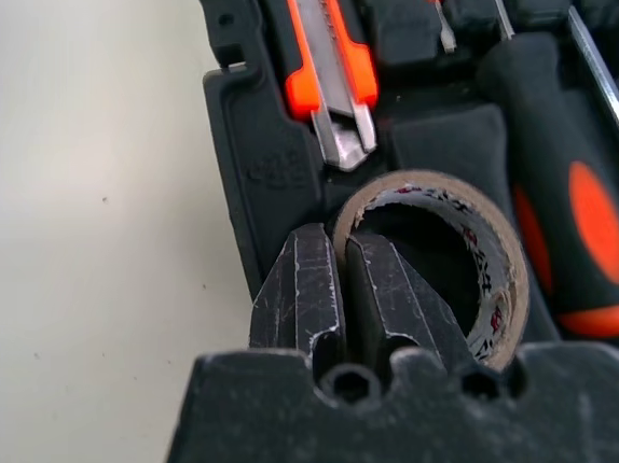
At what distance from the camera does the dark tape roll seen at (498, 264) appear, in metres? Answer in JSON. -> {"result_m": 0.11}
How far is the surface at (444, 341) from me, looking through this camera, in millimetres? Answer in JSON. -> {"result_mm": 64}
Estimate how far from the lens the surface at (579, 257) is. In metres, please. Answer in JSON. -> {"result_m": 0.11}
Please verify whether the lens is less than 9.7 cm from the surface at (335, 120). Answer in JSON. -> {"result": false}
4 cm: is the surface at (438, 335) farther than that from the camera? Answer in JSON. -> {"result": true}
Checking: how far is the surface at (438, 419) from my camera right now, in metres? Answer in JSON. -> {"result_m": 0.05}
